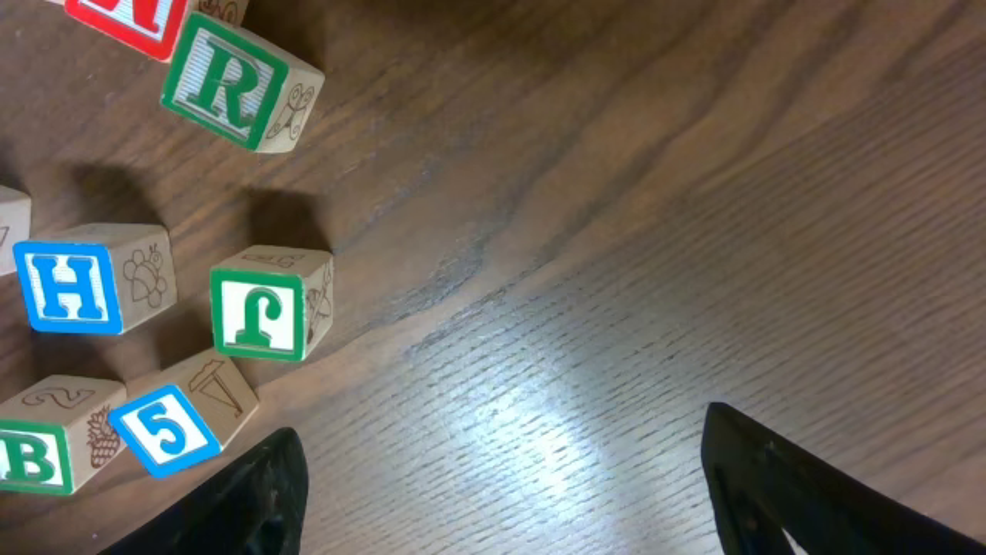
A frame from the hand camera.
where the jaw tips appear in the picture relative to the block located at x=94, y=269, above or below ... below
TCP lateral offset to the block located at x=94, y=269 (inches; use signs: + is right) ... -5
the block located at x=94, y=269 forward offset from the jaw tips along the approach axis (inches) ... 3
